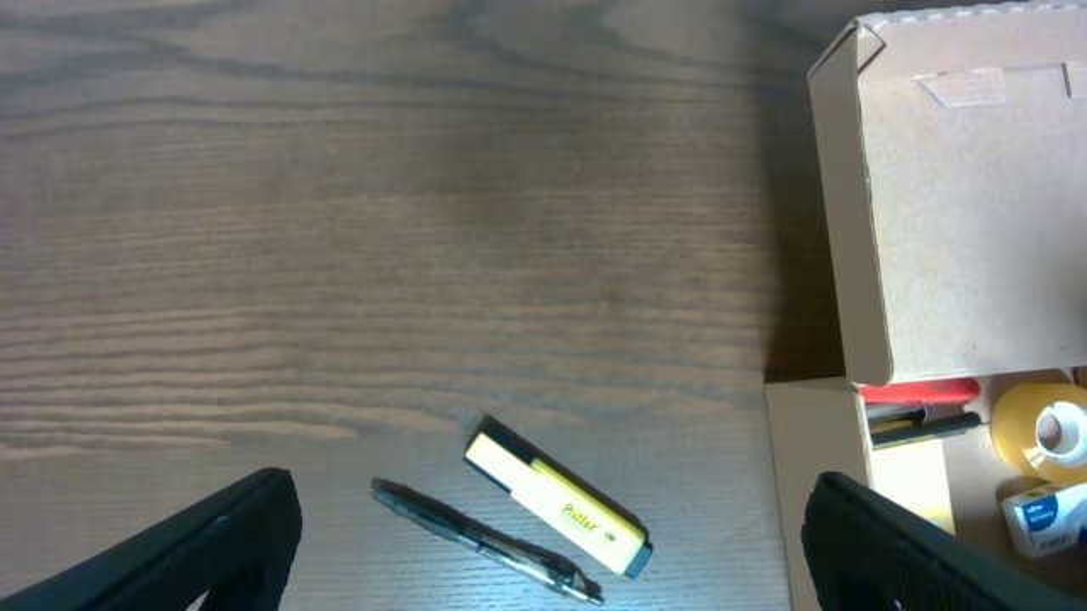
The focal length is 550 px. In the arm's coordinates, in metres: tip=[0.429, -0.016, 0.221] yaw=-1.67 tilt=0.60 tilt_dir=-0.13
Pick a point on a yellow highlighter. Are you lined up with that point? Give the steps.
Yellow highlighter: pixel (500, 455)
Going straight down, the gripper lands at: (537, 420)
Offset right in the picture ≈ -0.020 m
Offset up in the picture ≈ -0.018 m
Picture right, in the arm's axes = (cos(yaw), sin(yaw)) = (cos(-1.67), sin(-1.67)) = (-0.099, -0.995)
Picture up, in the arm's axes = (-sin(yaw), cos(yaw)) = (0.995, -0.099)
Move = offset right * picture right + offset up * picture up = -0.020 * (-0.099, -0.995) + (-0.018) * (0.995, -0.099) = (-0.016, 0.022) m
Goal = tip + move = (0.429, -0.016) + (-0.016, 0.022) = (0.413, 0.006) m
Length of the move = sqrt((-0.016)^2 + 0.022^2) = 0.027 m
Lined up (within 0.02 m)? 0.027 >= 0.02, so no
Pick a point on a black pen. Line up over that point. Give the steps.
Black pen: pixel (537, 562)
Going straight down, the gripper lands at: (537, 420)
Offset right in the picture ≈ 0.002 m
Offset up in the picture ≈ -0.078 m
Picture right, in the arm's axes = (cos(yaw), sin(yaw)) = (cos(-1.67), sin(-1.67)) = (-0.099, -0.995)
Picture up, in the arm's axes = (-sin(yaw), cos(yaw)) = (0.995, -0.099)
Move = offset right * picture right + offset up * picture up = 0.002 * (-0.099, -0.995) + (-0.078) * (0.995, -0.099) = (-0.078, 0.006) m
Goal = tip + move = (0.429, -0.016) + (-0.078, 0.006) = (0.351, -0.010) m
Length of the move = sqrt((-0.078)^2 + 0.006^2) = 0.078 m
Lined up before the move (within 0.02 m)? 0.078 >= 0.02, so no
